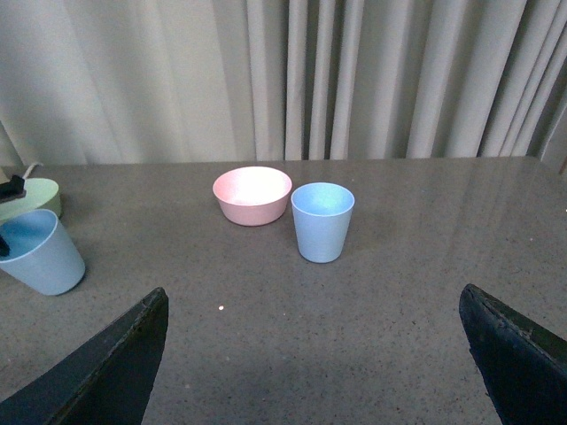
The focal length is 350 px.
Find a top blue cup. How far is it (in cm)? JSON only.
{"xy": [322, 205], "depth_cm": 46.9}
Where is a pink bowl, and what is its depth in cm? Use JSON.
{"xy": [252, 194], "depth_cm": 59.5}
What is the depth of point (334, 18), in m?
0.57
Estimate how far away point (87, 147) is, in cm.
72.1
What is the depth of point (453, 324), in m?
0.37
